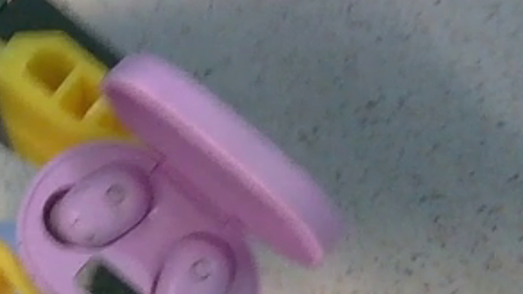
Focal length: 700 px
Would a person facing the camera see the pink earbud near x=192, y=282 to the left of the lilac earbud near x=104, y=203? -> yes
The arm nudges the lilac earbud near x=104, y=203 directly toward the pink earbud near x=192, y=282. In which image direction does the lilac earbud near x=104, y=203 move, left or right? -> right
